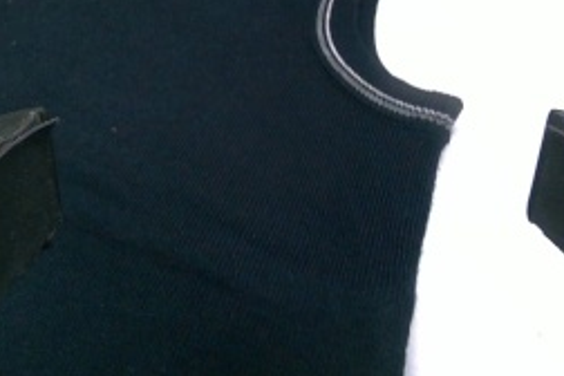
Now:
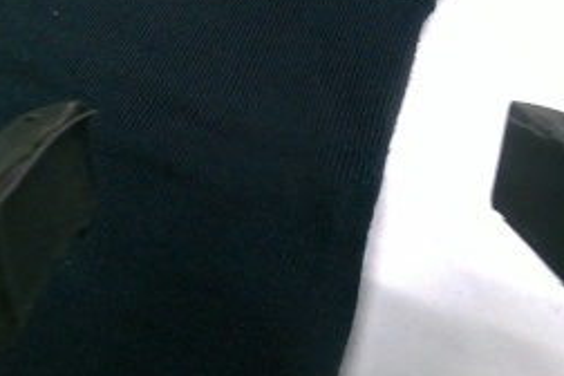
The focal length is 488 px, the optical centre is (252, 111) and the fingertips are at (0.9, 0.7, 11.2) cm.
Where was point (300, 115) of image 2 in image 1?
[338, 236]
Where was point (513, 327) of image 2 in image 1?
out of view
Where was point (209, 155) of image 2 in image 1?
[256, 270]
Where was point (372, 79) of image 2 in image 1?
[399, 204]
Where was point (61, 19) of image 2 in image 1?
[119, 135]
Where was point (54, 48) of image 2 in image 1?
[113, 162]
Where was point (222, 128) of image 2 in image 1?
[267, 245]
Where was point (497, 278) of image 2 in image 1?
out of view
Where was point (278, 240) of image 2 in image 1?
[325, 353]
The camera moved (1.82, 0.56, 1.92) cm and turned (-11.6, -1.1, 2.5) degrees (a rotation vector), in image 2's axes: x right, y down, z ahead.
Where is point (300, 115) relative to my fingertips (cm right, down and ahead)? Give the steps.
Match in image 1: (338, 236)
Lens distortion: small
Corrected for the turn = (338, 236) rotated by (11.6, 1.1, -2.5) degrees = (348, 131)
Parallax in x = 348 - 300 = 48 px
Pixels from centre = 348 - 252 = 96 px
Depth = (focal length · move right - pixels from centre · move ahead) / parallax = (488 · 1.82 - 96 · 1.92) / 48 = (888.16 - 184.32) / 48 = 703.84 / 48 = 14.7 cm
Right of the camera = (x - centre x) · depth / focal length = (300 - 252) · 14.7 / 488 = 1.4 cm
Down from the camera = (y - centre y) · depth / focal length = (115 - 111) · 14.7 / 488 = 0.1 cm
Offset = (right, down, depth) - fingertips = (1.4, 0.1, 14.7) - (0.9, 0.7, 11.2) = (0.5, -0.6, 3.5) cm
If I closed now, would that point be between the fingertips? no
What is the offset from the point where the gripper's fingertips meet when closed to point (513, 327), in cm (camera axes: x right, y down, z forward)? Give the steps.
Match in image 1: out of view, so can't triangulate
Depth ≈ 11.8 cm
Right of the camera = (x - centre x) · depth / focal length = (513 - 252) · 11.8 / 488 = 6.3 cm
Down from the camera = (y - centre y) · depth / focal length = (327 - 111) · 11.8 / 488 = 5.2 cm
Offset = (right, down, depth) - fingertips = (6.3, 5.2, 11.8) - (0.9, 0.7, 11.2) = (5.4, 4.5, 0.6) cm
If I closed now, would that point be between the fingertips? no
